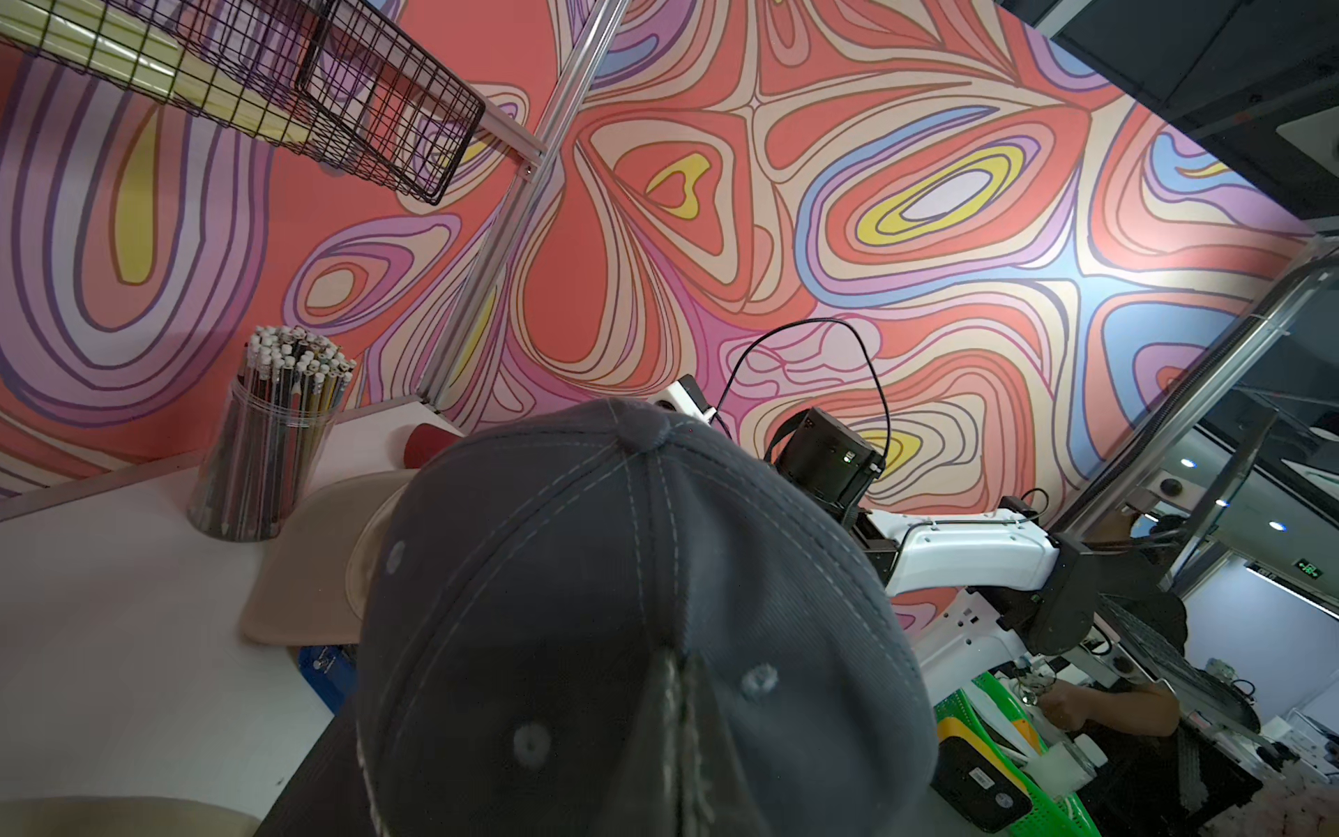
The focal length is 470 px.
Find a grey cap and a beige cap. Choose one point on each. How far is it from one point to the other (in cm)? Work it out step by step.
Grey cap: at (560, 655), depth ≈ 8.6 cm
Beige cap: at (309, 594), depth ≈ 41.9 cm
Difference across the image ≈ 32.5 cm
Depth difference = 41.9 - 8.6 = 33.3 cm
Total distance = √(difference across the image² + depth difference²) = √(32.5² + 33.3²) = 46.5 cm
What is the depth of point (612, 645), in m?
0.085
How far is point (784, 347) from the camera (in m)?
0.769
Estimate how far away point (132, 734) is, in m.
0.314
